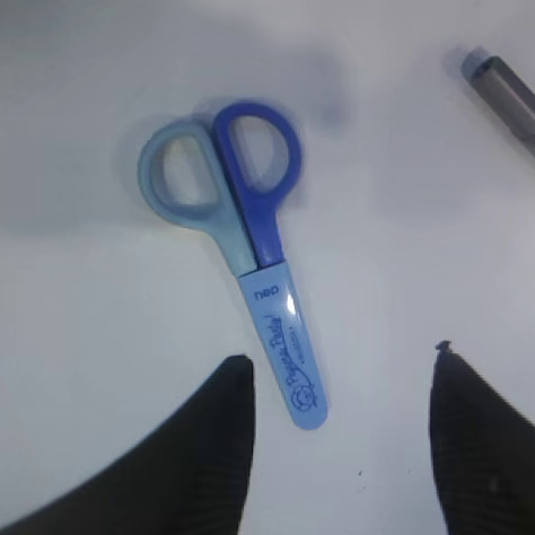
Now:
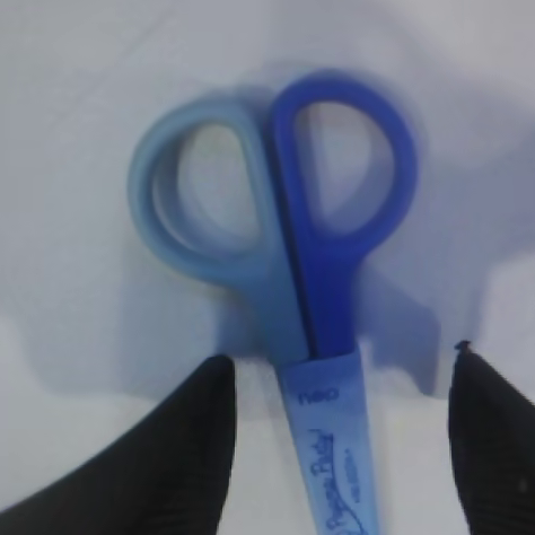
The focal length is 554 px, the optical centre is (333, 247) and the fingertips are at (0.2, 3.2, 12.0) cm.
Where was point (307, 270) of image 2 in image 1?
[248, 214]
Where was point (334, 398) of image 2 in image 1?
[277, 292]
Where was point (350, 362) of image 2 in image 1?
[283, 268]
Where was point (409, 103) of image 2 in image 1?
[291, 113]
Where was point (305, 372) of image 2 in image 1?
[256, 278]
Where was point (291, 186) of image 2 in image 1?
[232, 165]
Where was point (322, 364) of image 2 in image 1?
[265, 271]
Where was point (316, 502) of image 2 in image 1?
[277, 366]
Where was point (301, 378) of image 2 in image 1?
[254, 282]
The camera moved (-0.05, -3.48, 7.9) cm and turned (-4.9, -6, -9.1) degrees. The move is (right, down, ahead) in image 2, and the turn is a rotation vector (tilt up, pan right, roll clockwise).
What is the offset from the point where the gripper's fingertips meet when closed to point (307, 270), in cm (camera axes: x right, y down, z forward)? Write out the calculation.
In image 1: (248, 214)
Lens distortion: small
Corrected for the turn = (248, 214) rotated by (4.9, 6, 9.1) degrees = (316, 158)
Shift in y = 158 - 270 = -112 px
Pixels from centre = 158 - 247 = -89 px
Depth = (focal length × move down - pixels from centre × move ahead) / shift = (554 × (-3.48) - (-89) × 7.9) / (-112) = (-1927.92 - (-703.1)) / (-112) = -1224.82 / (-112) = 10.9 cm
Right of the camera = (x - centre x) × depth / focal length = (307 - 333) × 10.9 / 554 = -0.5 cm
Down from the camera = (y - centre y) × depth / focal length = (270 - 247) × 10.9 / 554 = 0.5 cm
Offset = (right, down, depth) - fingertips = (-0.5, 0.5, 10.9) - (0.2, 3.2, 12.0) = (-0.7, -2.7, -1.1) cm
Would closing now pinch that exact spot? no
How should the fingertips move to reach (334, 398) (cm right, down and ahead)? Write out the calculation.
In image 1: (277, 292)
Lens distortion: small
Corrected for the turn = (277, 292) rotated by (4.9, 6, 9.1) degrees = (332, 240)
Shift in y = 240 - 398 = -158 px
Pixels from centre = 240 - 247 = -7 px
Depth = (focal length × move down - pixels from centre × move ahead) / shift = (554 × (-3.48) - (-7) × 7.9) / (-158) = (-1927.92 - (-55.3)) / (-158) = -1872.62 / (-158) = 11.9 cm
Right of the camera = (x - centre x) × depth / focal length = (334 - 333) × 11.9 / 554 = 0.0 cm
Down from the camera = (y - centre y) × depth / focal length = (398 - 247) × 11.9 / 554 = 3.2 cm
Offset = (right, down, depth) - fingertips = (0.0, 3.2, 11.9) - (0.2, 3.2, 12.0) = (-0.2, 0.0, -0.1) cm
Would closing now pinch that exact spot? yes
